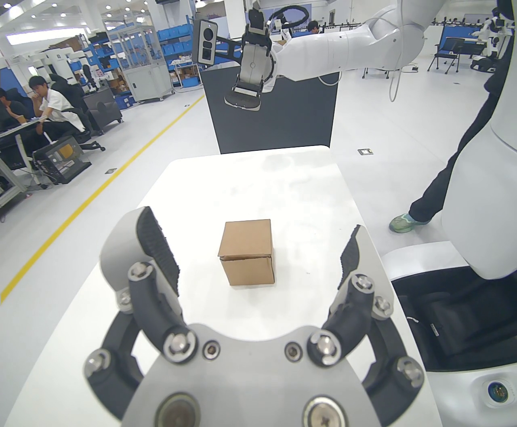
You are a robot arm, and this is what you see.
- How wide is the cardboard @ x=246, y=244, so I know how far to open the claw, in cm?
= 8.2
